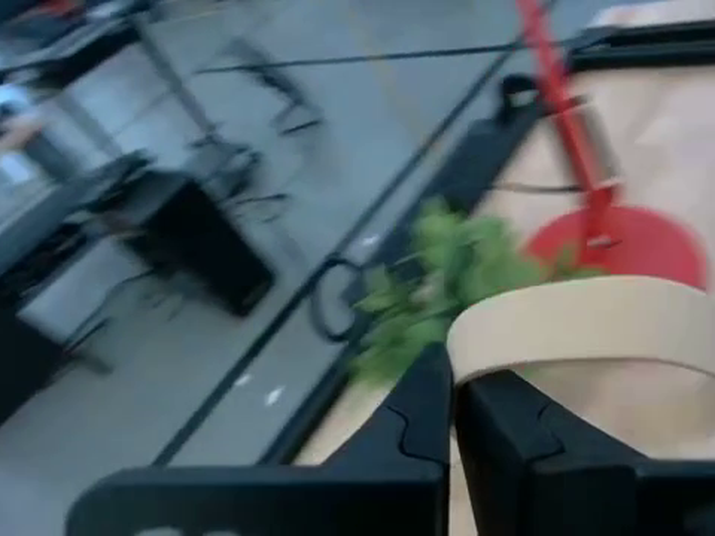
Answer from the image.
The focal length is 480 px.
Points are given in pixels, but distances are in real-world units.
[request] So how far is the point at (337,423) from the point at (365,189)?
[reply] 6.3 feet.
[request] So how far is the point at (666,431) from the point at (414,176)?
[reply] 6.9 feet.
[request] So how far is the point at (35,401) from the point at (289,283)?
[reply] 4.1 feet.
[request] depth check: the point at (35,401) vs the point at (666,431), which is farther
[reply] The point at (35,401).
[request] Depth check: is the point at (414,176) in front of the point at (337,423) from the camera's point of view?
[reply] No.
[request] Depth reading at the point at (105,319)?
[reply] 7.8 feet.
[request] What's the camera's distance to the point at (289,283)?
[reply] 6.5 feet.
